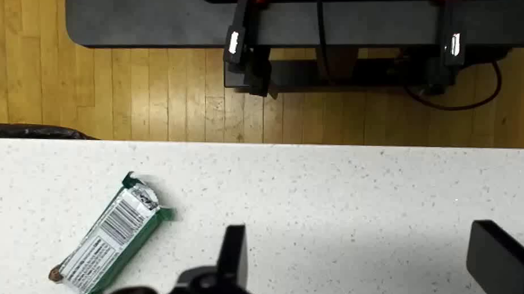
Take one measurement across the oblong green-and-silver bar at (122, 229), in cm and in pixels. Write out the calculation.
Actual size: about 11.3 cm
Opposite edges: (74, 291), (153, 190)
Size in the image = sqrt((153 - 74)^2 + (291 - 190)^2) = 128 px
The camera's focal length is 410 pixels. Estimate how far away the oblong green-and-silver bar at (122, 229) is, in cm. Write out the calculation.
Depth = focal length * actual size / size in the image = 410 * 11.3 / 128 = 36.2 cm
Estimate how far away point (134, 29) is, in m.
0.420
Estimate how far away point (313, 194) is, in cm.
34.6
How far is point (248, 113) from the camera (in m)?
1.216
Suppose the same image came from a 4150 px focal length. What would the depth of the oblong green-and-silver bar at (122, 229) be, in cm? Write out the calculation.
Depth = focal length * actual size / size in the image = 4150 * 11.3 / 128 = 366.4 cm
